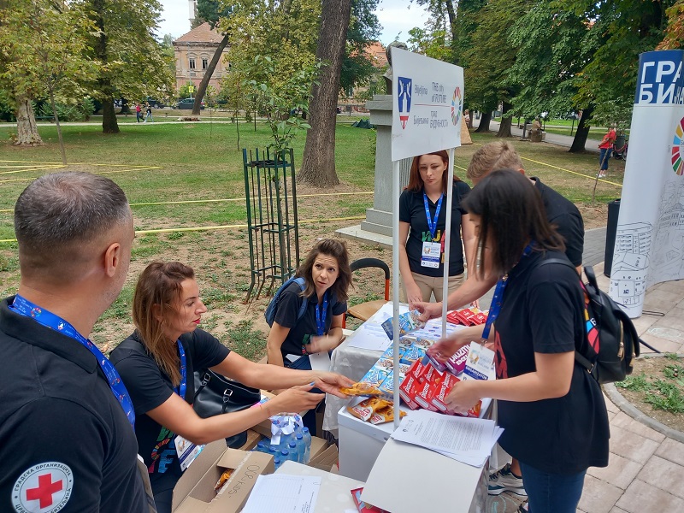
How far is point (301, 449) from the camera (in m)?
2.451
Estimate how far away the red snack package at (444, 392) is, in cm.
201.8
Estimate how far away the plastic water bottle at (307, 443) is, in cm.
253.9
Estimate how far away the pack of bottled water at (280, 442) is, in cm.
243.8
